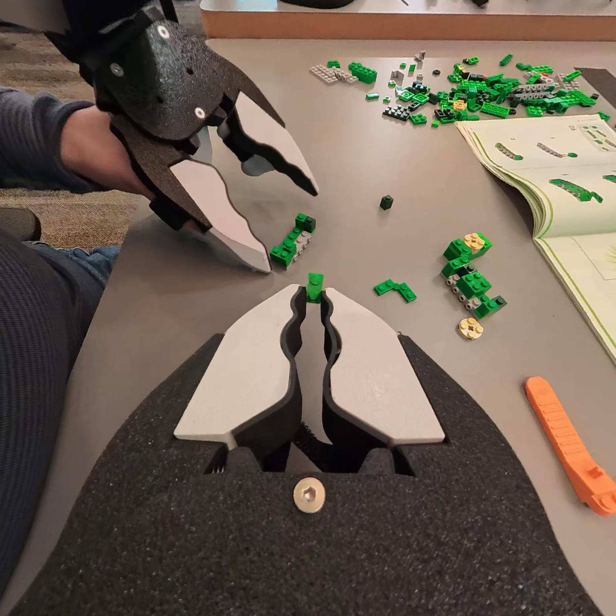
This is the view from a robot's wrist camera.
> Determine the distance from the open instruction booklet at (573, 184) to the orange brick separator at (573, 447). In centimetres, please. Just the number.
22.6
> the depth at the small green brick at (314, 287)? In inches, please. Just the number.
5.5
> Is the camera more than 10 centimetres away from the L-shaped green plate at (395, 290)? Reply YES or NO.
YES
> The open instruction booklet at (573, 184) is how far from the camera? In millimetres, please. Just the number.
238
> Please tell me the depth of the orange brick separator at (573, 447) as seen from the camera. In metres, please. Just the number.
0.154
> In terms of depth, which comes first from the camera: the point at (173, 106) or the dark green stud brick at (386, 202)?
point at (173, 106)
